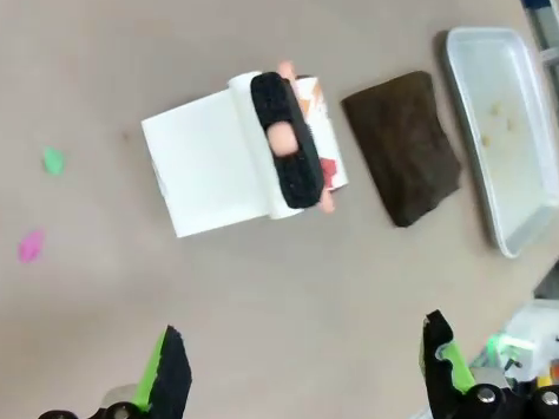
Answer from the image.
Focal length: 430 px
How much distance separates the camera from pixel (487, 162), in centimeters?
Estimated at 61.1 cm.
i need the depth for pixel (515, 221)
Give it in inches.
It's about 25.8 in away.
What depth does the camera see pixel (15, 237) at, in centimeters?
28.1 cm or so.
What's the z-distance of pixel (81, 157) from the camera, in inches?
About 12.3 in from the camera.
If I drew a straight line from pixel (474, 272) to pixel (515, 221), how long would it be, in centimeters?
Looks like 15.7 cm.
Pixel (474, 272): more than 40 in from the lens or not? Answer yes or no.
No.
